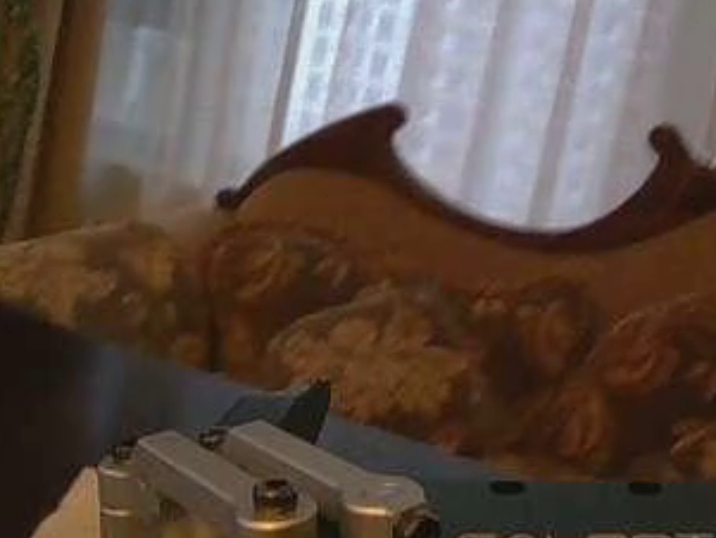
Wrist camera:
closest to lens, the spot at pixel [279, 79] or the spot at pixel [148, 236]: The spot at pixel [148, 236].
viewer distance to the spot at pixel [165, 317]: 1.64 m.
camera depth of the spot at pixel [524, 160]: 2.37 m.
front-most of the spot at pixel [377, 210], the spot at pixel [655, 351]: The spot at pixel [655, 351].
